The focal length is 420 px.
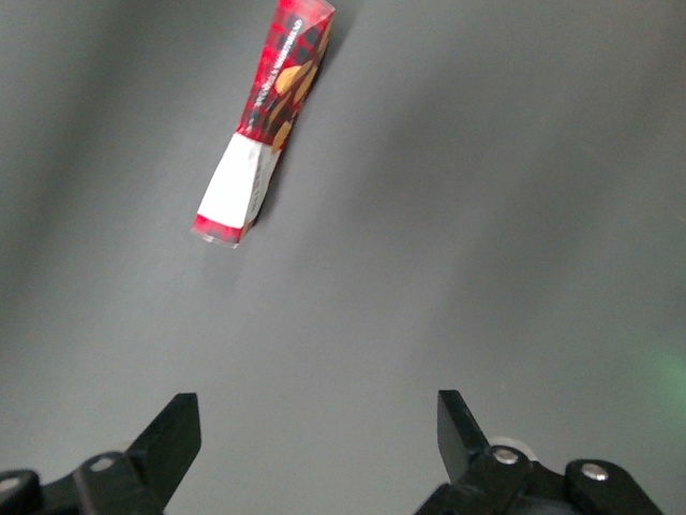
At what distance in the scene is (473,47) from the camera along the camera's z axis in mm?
432

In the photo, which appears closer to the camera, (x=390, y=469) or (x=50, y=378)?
(x=50, y=378)

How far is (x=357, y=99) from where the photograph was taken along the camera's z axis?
432 mm

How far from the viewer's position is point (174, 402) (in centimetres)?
13.9

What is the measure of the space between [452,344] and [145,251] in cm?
38.0

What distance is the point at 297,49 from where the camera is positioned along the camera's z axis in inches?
12.51

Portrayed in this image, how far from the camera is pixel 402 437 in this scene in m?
0.557

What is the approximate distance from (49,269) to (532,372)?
0.593 metres

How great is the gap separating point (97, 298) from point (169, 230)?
0.374ft

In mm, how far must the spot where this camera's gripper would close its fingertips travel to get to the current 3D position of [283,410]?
389

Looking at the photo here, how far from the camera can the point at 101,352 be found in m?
0.474

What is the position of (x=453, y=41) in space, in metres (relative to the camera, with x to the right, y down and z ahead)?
(0.112, -0.230, 0.428)

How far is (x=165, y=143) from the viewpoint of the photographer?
42.2 cm

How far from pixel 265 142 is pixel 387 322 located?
259 millimetres

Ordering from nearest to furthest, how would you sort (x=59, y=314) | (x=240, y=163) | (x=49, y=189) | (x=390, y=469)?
(x=240, y=163) → (x=49, y=189) → (x=59, y=314) → (x=390, y=469)

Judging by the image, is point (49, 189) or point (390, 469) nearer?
point (49, 189)

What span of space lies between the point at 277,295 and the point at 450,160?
24.9 cm

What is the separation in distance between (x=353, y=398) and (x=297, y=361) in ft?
0.297

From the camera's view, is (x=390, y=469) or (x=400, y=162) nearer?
(x=400, y=162)

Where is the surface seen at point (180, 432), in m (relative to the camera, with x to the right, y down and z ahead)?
(-0.053, 0.054, 0.132)

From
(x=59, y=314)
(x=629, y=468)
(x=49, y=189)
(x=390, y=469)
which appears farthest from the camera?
(x=629, y=468)

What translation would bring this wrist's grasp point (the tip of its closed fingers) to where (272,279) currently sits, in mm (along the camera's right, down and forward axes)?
(-72, -34, 311)

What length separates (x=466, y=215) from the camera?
18.96 inches

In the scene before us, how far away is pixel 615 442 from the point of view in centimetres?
60.6

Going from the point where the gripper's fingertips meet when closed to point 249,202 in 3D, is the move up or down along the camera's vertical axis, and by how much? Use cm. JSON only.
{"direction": "up", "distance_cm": 10.4}

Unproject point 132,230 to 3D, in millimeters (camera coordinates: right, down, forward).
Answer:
(-228, -35, 441)

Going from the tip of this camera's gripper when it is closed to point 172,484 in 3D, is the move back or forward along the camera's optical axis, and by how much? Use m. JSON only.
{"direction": "back", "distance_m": 0.037}
